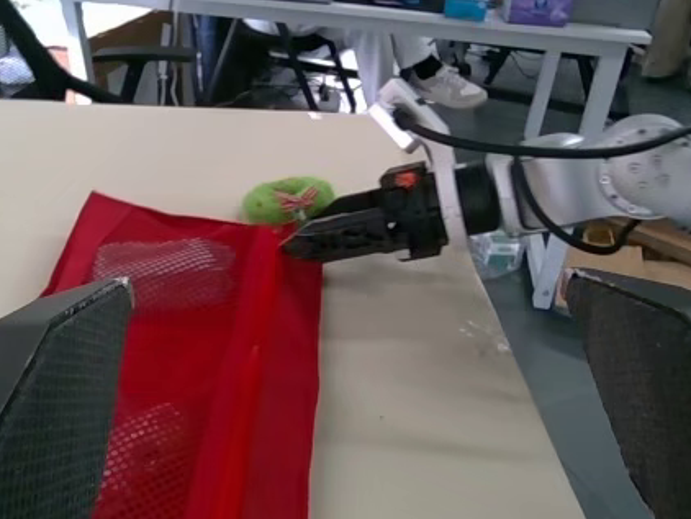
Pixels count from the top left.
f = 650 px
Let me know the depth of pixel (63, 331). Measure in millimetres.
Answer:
Pixel (63, 331) sits about 73 millimetres away.
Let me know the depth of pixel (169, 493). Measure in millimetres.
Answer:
Pixel (169, 493) sits about 269 millimetres away.
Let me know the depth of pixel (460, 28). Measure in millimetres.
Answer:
Pixel (460, 28) sits about 1202 millimetres away.
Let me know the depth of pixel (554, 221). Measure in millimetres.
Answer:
Pixel (554, 221) sits about 402 millimetres away.
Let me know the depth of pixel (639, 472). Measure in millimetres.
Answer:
Pixel (639, 472) sits about 88 millimetres away.
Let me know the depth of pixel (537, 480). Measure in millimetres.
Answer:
Pixel (537, 480) sits about 325 millimetres away.
